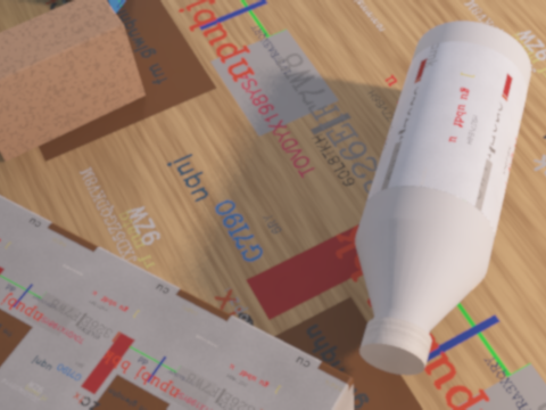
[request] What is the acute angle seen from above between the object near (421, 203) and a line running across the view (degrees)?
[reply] 72°
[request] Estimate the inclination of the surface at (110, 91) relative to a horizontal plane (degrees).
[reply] 90°
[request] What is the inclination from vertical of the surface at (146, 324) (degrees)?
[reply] 90°
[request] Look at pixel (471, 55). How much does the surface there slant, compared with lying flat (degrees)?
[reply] 2°
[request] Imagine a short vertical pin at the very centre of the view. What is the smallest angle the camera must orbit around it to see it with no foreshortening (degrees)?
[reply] 56°
